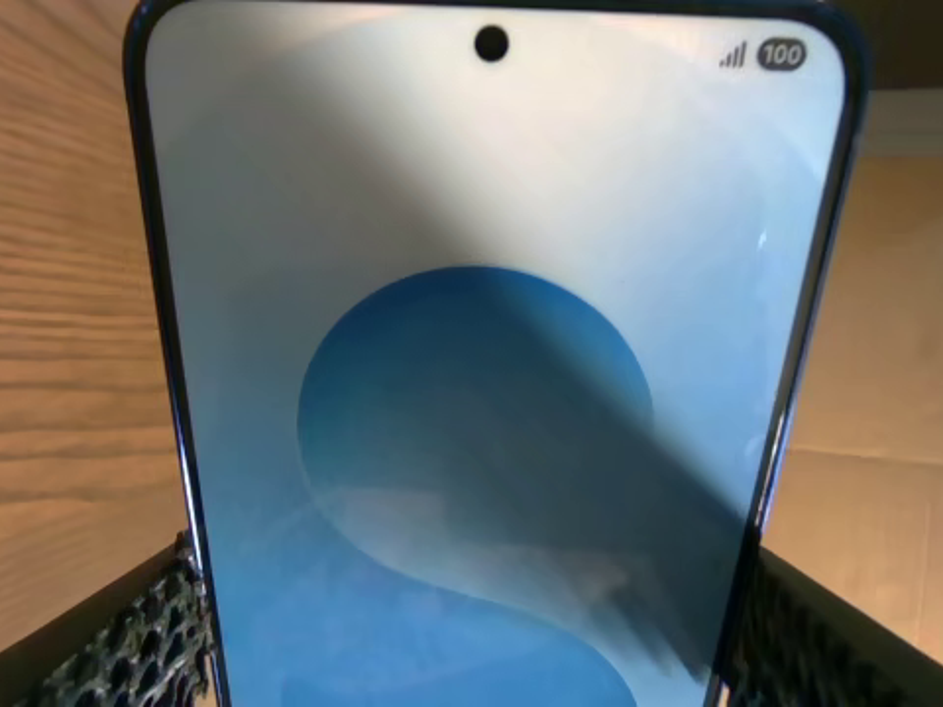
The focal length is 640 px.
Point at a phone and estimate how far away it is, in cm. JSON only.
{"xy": [492, 197], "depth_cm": 7.0}
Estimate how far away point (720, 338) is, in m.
0.074
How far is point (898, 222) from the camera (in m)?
0.834
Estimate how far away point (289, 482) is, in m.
0.083
